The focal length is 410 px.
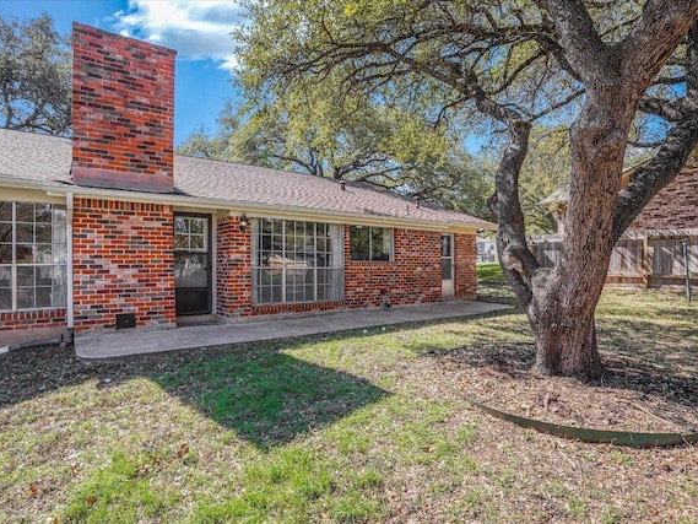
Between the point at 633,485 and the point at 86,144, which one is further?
the point at 86,144

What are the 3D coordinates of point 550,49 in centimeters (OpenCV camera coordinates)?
(309, -326, 626)

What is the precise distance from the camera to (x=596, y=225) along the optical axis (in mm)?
4059

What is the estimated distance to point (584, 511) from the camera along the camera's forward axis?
2525 millimetres

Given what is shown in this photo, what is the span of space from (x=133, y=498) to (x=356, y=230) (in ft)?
27.3

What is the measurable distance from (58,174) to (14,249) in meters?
1.44

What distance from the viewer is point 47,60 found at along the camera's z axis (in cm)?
1959

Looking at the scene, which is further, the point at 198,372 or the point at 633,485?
the point at 198,372

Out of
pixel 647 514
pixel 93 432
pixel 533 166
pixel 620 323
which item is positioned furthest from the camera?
pixel 533 166

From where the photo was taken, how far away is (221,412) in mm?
3912

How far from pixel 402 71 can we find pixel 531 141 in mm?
7958

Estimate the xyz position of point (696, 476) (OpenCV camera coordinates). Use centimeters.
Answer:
(246, 152, 289)

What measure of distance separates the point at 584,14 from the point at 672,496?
419 cm

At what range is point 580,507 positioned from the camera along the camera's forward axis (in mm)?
2561

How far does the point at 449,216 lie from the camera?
12.9 m

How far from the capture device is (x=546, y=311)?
456 cm

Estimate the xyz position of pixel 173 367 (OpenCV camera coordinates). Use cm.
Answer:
(-232, 139, 533)

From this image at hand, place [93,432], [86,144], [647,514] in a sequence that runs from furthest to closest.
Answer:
[86,144] → [93,432] → [647,514]

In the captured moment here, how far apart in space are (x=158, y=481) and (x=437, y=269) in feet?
33.1

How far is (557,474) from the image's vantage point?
9.63ft

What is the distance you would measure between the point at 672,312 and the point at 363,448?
34.6 feet

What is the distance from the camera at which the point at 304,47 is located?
20.7ft

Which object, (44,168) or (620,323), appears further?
(620,323)
